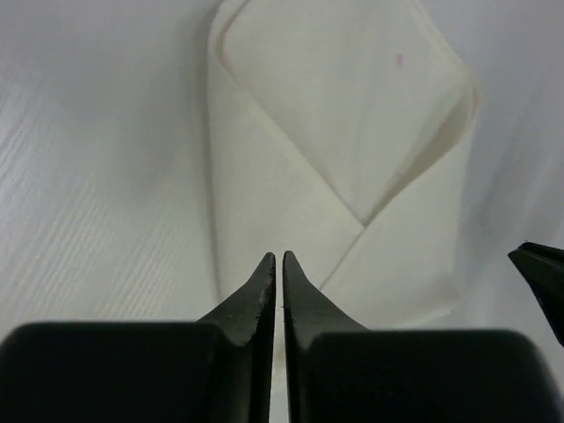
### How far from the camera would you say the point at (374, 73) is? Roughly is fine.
27 centimeters

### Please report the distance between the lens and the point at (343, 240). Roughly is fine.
29 centimeters

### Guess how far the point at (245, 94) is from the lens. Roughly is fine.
23 centimeters

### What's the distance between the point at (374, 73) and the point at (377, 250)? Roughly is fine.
14 centimeters

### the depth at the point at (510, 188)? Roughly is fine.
39 centimeters

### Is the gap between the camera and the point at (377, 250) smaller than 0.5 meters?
yep

